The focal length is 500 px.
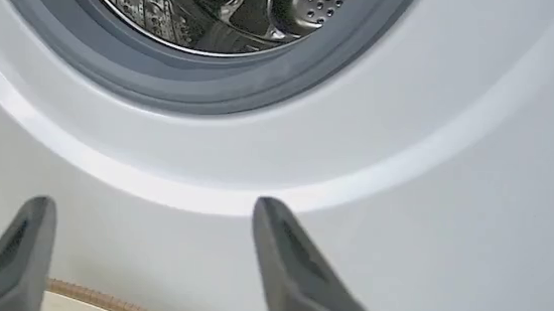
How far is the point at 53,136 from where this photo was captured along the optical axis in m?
0.43

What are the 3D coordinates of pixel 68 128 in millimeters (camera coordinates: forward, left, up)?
(427, 186, 26)

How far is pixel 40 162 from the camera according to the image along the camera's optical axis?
0.44 m

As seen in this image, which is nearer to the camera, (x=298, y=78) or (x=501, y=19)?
(x=501, y=19)

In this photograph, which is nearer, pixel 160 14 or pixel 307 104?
pixel 307 104

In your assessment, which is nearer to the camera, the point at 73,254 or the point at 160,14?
the point at 73,254

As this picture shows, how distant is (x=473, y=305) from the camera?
0.37 meters

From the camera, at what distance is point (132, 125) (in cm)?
40.3

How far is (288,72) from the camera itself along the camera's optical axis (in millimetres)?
341

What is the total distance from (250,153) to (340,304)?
304mm

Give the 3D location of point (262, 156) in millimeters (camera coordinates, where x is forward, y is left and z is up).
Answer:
(381, 11, -1)

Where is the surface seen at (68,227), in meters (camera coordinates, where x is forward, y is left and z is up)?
(0.474, 0.208, -0.074)

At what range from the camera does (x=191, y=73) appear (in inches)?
14.90

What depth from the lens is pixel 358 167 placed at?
360 mm

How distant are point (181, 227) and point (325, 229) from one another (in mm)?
123

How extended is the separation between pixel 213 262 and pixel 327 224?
11.5cm

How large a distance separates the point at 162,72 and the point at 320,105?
125 mm

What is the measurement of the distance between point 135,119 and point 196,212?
9.3 cm

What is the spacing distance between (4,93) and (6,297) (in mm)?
410

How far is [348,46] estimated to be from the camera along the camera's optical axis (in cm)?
32.4

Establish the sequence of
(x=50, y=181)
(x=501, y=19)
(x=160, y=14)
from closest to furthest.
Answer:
(x=501, y=19) → (x=50, y=181) → (x=160, y=14)

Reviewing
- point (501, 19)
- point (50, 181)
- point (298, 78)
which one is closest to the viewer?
point (501, 19)

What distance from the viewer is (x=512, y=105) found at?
30.0 cm
